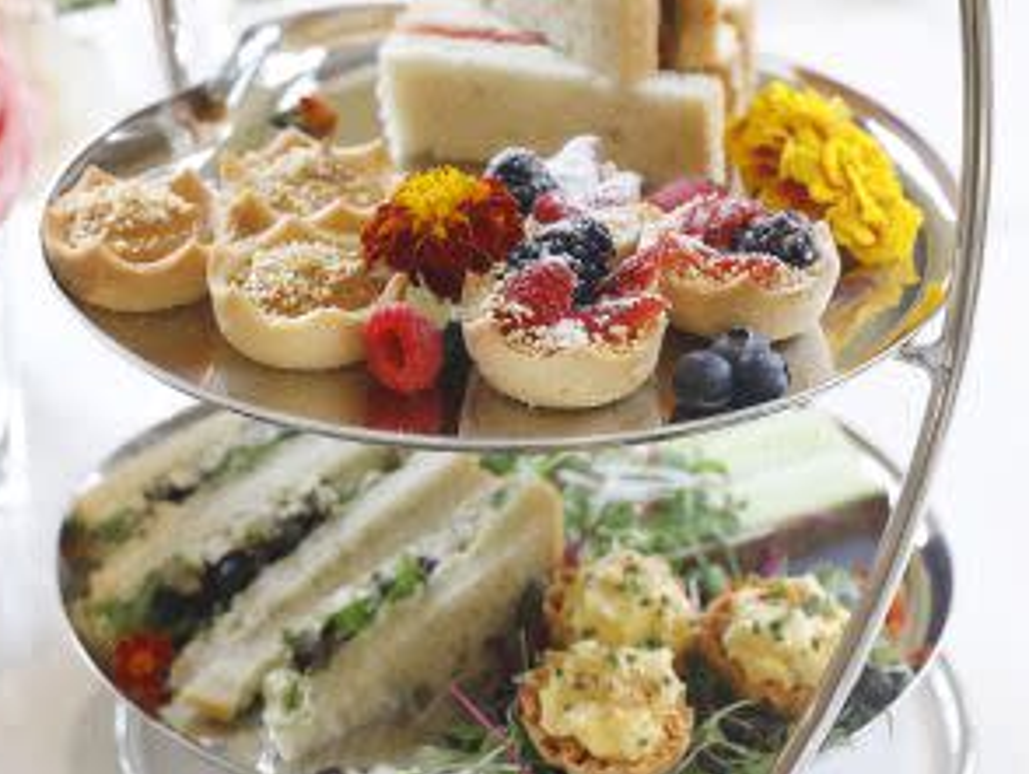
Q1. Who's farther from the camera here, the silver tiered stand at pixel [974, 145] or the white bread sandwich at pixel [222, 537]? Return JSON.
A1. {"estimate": "white bread sandwich"}

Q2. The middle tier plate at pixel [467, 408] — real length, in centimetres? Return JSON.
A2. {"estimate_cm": 23}

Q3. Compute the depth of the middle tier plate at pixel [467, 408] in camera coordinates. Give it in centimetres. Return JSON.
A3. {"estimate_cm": 94}

